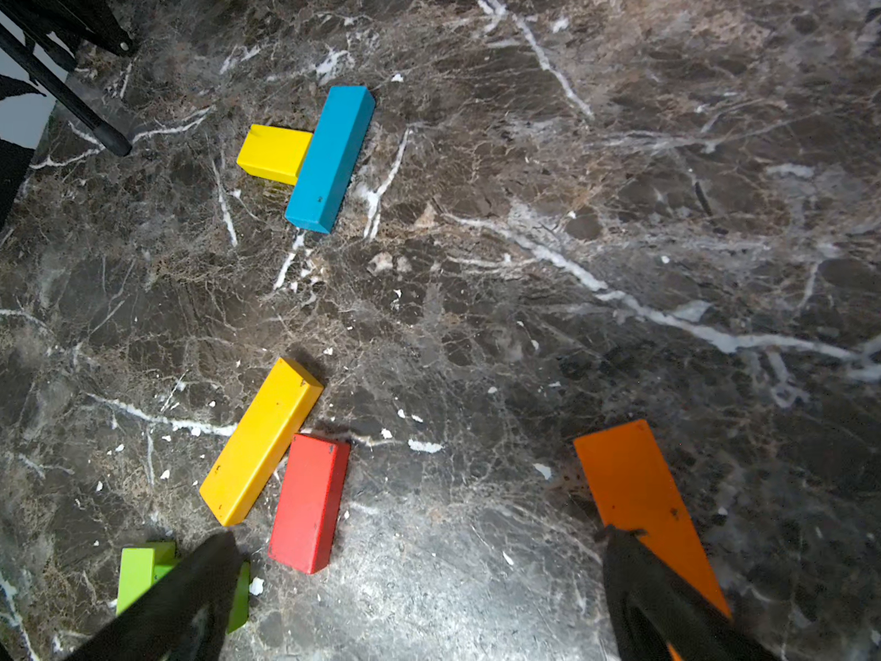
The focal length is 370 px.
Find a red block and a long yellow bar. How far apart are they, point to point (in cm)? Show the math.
Red block: at (309, 504), depth: about 19.2 cm
Long yellow bar: at (261, 442), depth: about 21.1 cm
Difference across the image: about 4.2 cm
Depth difference = 21.1 - 19.2 = 1.9 cm
Total distance = sqrt(difference across the image^2 + depth difference^2) = sqrt(4.2^2 + 1.9^2) = 4.6 cm
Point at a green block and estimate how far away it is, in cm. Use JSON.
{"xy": [142, 572], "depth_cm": 22.4}
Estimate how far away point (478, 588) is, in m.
0.169
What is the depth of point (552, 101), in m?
0.203
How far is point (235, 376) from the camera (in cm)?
24.8
